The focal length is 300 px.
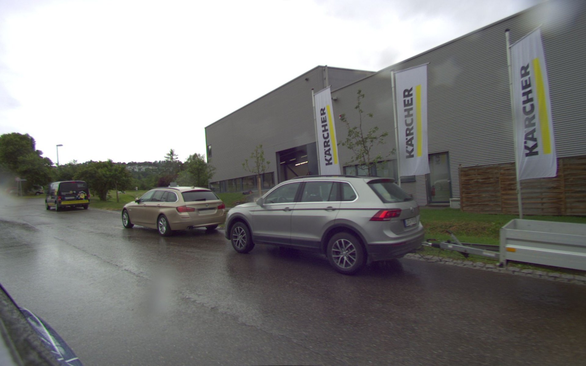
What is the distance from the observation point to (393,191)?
4.63m

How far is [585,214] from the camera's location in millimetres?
9433

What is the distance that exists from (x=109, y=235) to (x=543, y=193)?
14.0m

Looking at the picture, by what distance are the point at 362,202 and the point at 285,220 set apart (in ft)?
5.18

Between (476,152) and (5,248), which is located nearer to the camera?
(5,248)

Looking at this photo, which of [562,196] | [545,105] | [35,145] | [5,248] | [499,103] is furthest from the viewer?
[35,145]

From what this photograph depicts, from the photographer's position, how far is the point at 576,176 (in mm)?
9388

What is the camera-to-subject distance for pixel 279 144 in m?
25.5

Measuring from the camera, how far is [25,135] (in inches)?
1958

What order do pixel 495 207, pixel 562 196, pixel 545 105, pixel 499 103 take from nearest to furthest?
pixel 545 105 → pixel 562 196 → pixel 495 207 → pixel 499 103

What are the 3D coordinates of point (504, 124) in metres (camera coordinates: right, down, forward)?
(9.11, -2.35, 12.83)

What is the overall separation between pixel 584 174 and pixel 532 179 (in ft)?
4.12

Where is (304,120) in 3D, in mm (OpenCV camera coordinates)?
(1197, -4479, 22849)

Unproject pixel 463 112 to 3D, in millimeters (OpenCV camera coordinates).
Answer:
(8105, -3144, 14120)

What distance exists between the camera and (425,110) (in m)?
11.0

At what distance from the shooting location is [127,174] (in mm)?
26891

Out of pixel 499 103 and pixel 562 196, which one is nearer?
pixel 562 196

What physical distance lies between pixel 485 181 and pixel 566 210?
2444 mm

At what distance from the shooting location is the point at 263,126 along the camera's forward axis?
27295 millimetres

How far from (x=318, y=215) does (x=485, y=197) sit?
9172 mm

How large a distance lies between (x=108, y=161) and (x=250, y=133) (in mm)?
12077

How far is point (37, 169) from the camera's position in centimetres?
4817

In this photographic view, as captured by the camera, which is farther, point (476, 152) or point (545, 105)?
point (476, 152)
